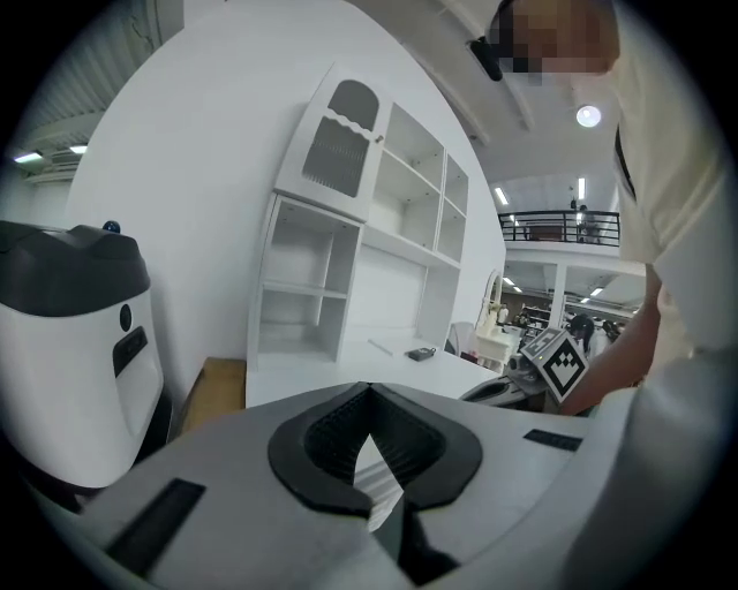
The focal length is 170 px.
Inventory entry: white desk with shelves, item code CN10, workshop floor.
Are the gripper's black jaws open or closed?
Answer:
Closed, with the tips touching
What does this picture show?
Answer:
A fisheye view from a gripper with black jaws shows a white desk with shelves against a white wall, a white and dark grey machine on the left, and a person on the right holding a device with a black-and-white marker.
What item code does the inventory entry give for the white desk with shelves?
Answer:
The item code given for the desk is CN10.
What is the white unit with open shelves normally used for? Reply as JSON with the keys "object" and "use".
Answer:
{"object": "white shelving unit", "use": "storing and displaying things"}
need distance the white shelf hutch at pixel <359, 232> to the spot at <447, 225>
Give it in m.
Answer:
0.756 metres
